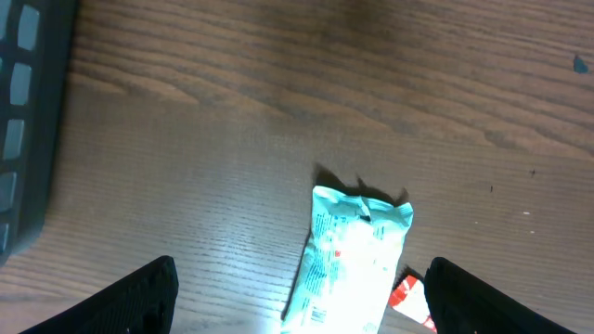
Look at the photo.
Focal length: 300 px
- TCP approach offset of the packet near column 359, row 226: 12 cm
- the packet near column 359, row 226 left or right of hand: right
